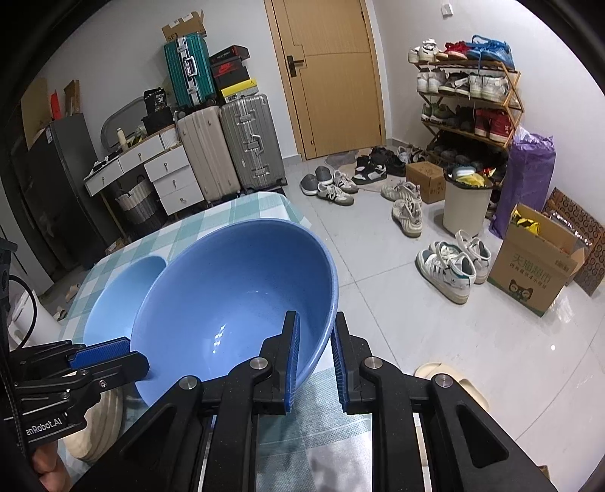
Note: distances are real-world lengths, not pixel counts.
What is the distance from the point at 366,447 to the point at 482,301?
0.864m

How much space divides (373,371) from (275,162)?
1885 mm

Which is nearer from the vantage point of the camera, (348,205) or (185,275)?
(185,275)

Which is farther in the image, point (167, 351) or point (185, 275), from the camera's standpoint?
point (185, 275)

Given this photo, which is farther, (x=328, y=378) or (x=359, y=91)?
(x=359, y=91)

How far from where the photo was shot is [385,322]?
0.800 meters

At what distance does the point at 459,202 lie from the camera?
0.927 m

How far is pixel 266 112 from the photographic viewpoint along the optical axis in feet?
4.747

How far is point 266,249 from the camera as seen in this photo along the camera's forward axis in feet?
0.689

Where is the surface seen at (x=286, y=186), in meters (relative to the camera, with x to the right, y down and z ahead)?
(-0.223, -0.628, 1.850)

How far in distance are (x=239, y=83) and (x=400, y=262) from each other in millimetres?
1769

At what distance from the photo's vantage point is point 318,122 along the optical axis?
2110 mm

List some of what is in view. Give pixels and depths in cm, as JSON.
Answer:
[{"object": "shoe rack", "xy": [469, 98], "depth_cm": 81.5}, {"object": "bin", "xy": [467, 204], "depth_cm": 90.1}, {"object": "darker blue bowl", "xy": [235, 299], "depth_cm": 21.3}]

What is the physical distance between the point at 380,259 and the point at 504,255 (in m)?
0.574

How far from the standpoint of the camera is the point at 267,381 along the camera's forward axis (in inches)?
2.78

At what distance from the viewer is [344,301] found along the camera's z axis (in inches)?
35.68

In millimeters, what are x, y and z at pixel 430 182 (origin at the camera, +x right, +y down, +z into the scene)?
(715, -482, 1222)

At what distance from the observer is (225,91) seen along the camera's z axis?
1347 millimetres
